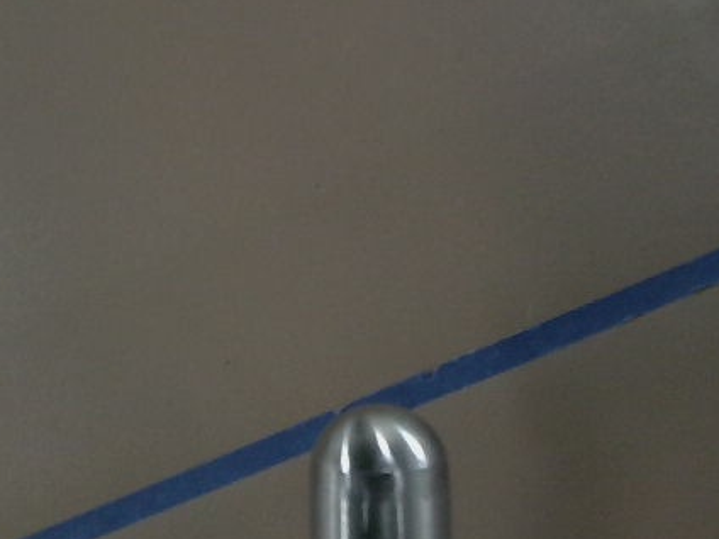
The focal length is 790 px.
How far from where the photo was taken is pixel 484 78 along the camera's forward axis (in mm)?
278

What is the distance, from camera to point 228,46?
30.3 cm

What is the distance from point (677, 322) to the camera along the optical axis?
243 mm

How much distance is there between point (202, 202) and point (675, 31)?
0.567 feet

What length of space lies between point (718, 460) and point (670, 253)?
0.208 feet

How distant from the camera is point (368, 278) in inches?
10.47

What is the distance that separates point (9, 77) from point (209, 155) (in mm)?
100

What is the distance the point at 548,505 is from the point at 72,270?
0.18 meters

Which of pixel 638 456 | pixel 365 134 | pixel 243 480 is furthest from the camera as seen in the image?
pixel 365 134

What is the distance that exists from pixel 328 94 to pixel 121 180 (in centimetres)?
8.5

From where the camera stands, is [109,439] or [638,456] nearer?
[638,456]

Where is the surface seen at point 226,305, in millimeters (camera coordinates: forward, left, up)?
(273, 46, -13)

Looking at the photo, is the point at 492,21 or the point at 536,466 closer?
the point at 536,466

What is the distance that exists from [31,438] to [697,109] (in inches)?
9.91

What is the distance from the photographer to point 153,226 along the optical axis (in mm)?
288

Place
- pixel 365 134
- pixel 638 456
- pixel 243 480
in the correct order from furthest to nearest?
1. pixel 365 134
2. pixel 243 480
3. pixel 638 456

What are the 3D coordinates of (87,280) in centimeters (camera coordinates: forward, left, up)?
(28.7, 10.0, -0.4)

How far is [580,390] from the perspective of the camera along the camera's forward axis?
0.24 m

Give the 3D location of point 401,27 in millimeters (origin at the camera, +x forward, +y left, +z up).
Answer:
(291, -15, 88)

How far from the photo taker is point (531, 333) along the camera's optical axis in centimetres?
25.1

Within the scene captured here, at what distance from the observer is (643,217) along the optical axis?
0.25 meters

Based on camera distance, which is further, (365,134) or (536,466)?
(365,134)

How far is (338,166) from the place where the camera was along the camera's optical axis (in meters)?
0.28
